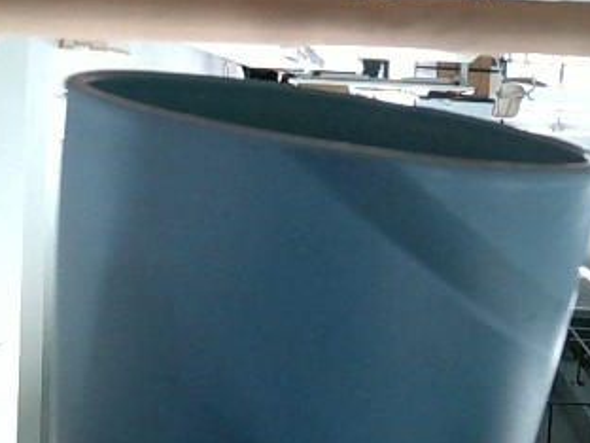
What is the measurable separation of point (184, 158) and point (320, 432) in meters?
0.035

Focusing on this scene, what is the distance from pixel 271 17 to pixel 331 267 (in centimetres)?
9.8

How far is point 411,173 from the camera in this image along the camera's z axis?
2.97 inches

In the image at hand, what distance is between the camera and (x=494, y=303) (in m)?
0.085

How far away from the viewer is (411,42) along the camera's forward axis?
6.26 inches

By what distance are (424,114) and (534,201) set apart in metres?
0.057

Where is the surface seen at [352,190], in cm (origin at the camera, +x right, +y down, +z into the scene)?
(0.6, -0.3, 7.6)

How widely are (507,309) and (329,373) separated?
22mm

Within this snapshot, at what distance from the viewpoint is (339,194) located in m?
0.076

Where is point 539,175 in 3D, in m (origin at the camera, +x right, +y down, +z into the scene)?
(0.028, -0.005, 0.082)

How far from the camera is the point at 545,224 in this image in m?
0.084

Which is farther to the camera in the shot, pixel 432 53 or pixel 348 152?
pixel 432 53

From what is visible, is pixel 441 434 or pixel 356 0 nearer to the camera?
pixel 441 434

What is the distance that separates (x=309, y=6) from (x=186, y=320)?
0.098 meters

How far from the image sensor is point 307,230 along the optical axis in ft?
0.253

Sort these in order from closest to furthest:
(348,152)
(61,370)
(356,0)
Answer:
(348,152) → (61,370) → (356,0)

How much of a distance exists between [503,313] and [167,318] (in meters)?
0.039

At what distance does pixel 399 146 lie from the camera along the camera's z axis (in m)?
0.140

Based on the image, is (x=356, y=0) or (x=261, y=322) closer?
(x=261, y=322)

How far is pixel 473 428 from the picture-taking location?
0.093 metres

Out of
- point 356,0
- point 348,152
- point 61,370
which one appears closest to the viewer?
point 348,152

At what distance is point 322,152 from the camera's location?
7.5cm

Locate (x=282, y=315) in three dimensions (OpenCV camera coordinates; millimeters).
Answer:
(-1, 10, 81)
